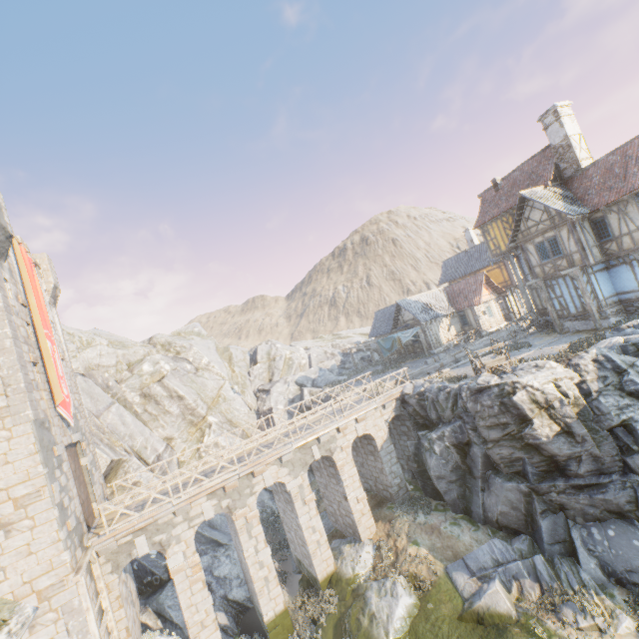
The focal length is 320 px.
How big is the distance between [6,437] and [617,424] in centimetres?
2231

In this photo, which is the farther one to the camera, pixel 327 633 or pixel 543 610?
pixel 327 633

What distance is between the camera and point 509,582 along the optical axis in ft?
42.3

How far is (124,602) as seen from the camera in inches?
521

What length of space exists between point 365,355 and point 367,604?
30.3 m

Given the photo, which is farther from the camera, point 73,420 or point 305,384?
point 305,384

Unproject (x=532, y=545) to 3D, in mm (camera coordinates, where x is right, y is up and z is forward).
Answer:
(9408, -9981, 14102)

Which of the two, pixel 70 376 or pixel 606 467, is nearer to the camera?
pixel 606 467

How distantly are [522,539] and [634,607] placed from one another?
390 centimetres

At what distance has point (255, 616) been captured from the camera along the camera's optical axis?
56.5ft

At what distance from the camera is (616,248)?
18875 mm

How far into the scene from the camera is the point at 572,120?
21.6 metres

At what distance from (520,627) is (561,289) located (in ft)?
62.5

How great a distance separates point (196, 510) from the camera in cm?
1475

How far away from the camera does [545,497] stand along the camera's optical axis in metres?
14.0

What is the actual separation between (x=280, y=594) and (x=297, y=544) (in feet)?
9.65

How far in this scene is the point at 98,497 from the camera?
16.4 metres

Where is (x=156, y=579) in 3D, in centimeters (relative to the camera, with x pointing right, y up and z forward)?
(-881, -1404, 1725)

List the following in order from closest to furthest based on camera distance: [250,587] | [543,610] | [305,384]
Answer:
[543,610], [250,587], [305,384]

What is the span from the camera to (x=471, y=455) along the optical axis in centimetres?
1647

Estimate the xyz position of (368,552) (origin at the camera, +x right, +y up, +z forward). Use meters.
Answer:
(2.67, -12.58, 17.23)

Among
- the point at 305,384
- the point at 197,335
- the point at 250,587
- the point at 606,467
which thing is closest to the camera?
the point at 606,467

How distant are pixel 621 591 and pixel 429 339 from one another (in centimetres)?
2268
